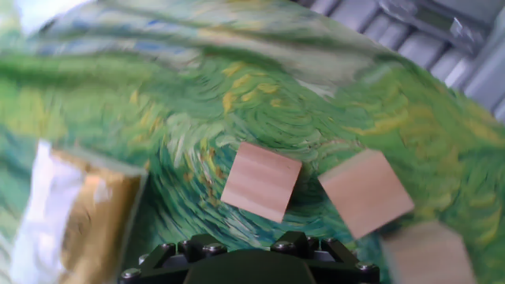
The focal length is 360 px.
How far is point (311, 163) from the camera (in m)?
0.375
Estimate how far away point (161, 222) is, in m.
0.401
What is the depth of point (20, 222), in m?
0.424
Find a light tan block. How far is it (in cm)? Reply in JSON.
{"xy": [263, 173], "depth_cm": 32.8}
